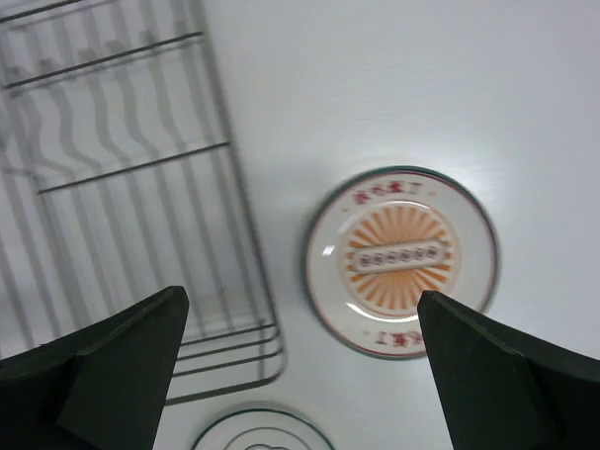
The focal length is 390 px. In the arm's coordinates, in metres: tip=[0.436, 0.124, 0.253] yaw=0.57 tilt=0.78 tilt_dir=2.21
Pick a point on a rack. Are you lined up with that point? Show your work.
Rack: at (116, 190)
Where the gripper would land, going straight down: (318, 244)
Gap right in the image ≈ -0.215 m
Gap up in the image ≈ 0.059 m
Image right, in the arm's axes = (cos(yaw), sin(yaw)) = (cos(0.57), sin(0.57)) = (0.842, 0.540)
Image up, in the arm's axes = (-sin(yaw), cos(yaw)) = (-0.540, 0.842)
Move = gap right × image right + gap up × image up = -0.215 × (0.842, 0.540) + 0.059 × (-0.540, 0.842) = (-0.213, -0.066) m
Goal = tip + move = (0.436, 0.124) + (-0.213, -0.066) = (0.223, 0.058) m
Length of the move = √((-0.213)² + (-0.066)²) = 0.223 m
Lined up (within 0.02 m)? 0.223 ≥ 0.02, so no
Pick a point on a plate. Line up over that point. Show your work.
Plate: at (401, 231)
Where the gripper would land, going straight down: (318, 244)
Gap right in the image ≈ 0.088 m
Gap up in the image ≈ 0.013 m
Image right, in the arm's axes = (cos(yaw), sin(yaw)) = (cos(0.57), sin(0.57)) = (0.842, 0.540)
Image up, in the arm's axes = (-sin(yaw), cos(yaw)) = (-0.540, 0.842)
Move = gap right × image right + gap up × image up = 0.088 × (0.842, 0.540) + 0.013 × (-0.540, 0.842) = (0.067, 0.058) m
Goal = tip + move = (0.436, 0.124) + (0.067, 0.058) = (0.503, 0.182) m
Length of the move = √(0.067² + 0.058²) = 0.089 m
Lined up already (within 0.02 m)? 0.089 ≥ 0.02, so no
